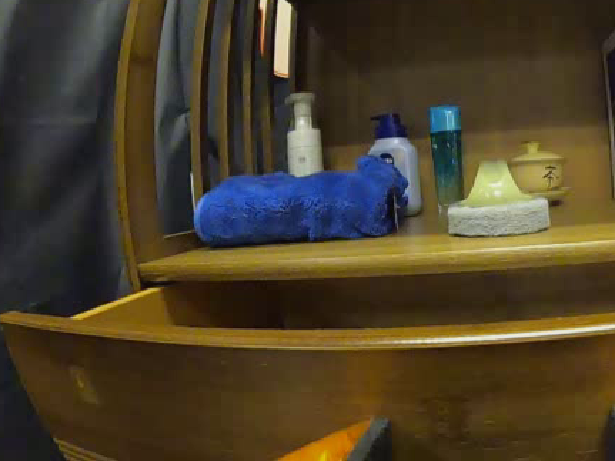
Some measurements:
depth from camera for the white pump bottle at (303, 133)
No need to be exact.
64 cm
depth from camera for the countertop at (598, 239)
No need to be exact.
25 cm
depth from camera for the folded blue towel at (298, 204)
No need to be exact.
39 cm
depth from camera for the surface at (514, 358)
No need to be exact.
13 cm
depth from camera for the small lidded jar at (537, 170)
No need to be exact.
52 cm
